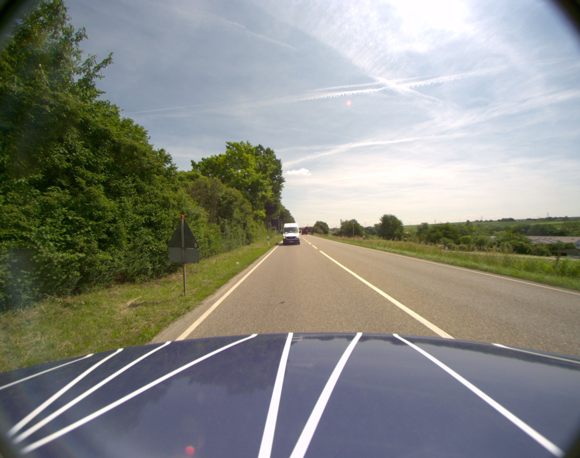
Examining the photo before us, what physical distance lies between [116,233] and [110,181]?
1634 millimetres

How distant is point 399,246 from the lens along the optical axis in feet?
57.5

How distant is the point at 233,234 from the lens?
1673 centimetres

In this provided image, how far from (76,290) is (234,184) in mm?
25092

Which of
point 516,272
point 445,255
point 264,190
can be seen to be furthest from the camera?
point 264,190

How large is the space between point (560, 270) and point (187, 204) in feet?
49.0

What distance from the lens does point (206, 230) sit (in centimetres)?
1222

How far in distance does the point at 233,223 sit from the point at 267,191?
17730 mm

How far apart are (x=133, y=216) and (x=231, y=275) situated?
3.88 m

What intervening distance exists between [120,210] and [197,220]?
4.43 m

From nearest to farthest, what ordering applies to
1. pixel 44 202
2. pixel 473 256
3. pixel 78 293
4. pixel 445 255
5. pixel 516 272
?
pixel 44 202
pixel 78 293
pixel 516 272
pixel 473 256
pixel 445 255

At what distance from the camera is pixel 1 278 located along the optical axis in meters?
3.76

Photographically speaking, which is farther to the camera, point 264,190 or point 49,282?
point 264,190

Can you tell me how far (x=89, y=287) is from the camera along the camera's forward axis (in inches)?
215

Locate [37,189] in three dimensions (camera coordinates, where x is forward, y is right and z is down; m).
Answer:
(4.61, -5.74, -0.94)

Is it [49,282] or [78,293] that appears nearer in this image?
[49,282]

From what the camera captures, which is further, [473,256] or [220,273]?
[473,256]

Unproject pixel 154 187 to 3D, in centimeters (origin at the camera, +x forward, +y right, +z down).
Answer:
(815, -545, -177)

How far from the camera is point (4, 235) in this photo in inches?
145

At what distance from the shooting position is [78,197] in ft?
16.4

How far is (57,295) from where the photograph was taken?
15.3 ft

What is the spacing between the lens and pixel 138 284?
7209 millimetres

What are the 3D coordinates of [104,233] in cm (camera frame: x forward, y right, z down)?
(596, -546, 7)
